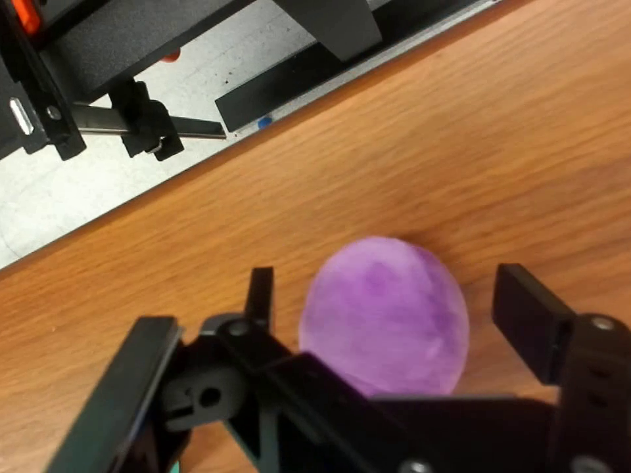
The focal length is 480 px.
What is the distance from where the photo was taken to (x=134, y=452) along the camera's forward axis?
8.2 centimetres

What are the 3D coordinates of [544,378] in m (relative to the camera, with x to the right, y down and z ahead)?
(0.064, 0.040, 0.136)

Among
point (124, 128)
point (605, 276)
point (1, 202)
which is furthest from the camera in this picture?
point (1, 202)

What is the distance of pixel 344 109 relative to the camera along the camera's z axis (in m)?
0.196

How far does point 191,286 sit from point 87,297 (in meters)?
0.060

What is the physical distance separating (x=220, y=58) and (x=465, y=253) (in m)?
0.922

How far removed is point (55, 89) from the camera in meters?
0.258

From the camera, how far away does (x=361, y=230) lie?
20.7 centimetres

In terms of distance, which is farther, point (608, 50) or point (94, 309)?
point (94, 309)

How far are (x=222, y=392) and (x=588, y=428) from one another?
0.076 m

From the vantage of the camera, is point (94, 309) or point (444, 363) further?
point (94, 309)

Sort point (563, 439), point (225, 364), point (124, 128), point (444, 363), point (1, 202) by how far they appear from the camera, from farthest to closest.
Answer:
1. point (1, 202)
2. point (124, 128)
3. point (444, 363)
4. point (225, 364)
5. point (563, 439)

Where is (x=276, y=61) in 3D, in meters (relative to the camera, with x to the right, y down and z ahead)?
(-0.079, -0.353, 0.972)

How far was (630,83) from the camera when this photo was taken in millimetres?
172

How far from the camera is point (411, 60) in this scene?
0.188 m

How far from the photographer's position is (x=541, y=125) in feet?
0.596

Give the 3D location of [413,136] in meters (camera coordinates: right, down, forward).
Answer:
(0.039, -0.040, 0.193)

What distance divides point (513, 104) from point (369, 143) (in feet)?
0.181

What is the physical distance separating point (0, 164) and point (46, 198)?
0.149 m

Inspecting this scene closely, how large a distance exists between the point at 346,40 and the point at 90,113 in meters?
0.538

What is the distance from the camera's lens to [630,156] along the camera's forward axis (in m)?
0.178

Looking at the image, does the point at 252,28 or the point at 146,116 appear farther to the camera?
the point at 252,28

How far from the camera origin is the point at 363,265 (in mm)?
176
